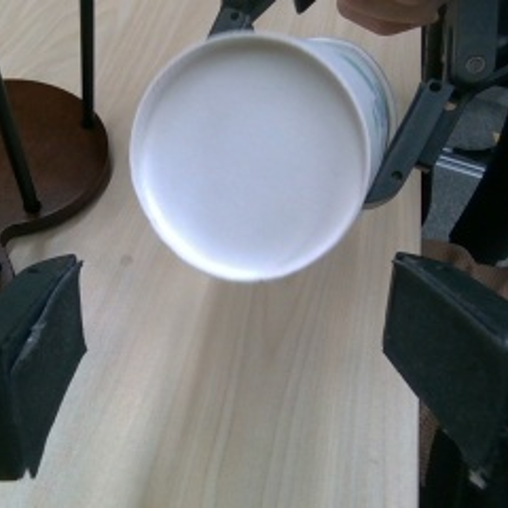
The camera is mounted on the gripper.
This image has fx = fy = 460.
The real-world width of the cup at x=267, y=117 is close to 0.052 m.
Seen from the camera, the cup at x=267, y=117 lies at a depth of 0.096 m.
